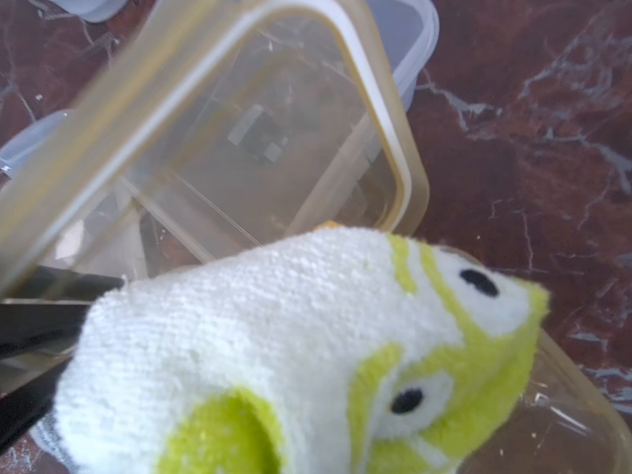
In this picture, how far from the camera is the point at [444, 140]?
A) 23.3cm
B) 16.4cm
A)
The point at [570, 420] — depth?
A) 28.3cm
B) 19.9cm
B)
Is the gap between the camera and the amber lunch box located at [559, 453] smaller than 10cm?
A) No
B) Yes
A)
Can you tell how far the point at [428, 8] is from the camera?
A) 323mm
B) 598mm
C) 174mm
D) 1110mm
C)
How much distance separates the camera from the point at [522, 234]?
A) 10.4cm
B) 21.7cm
B)
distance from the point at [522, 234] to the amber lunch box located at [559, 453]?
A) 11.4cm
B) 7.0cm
A)
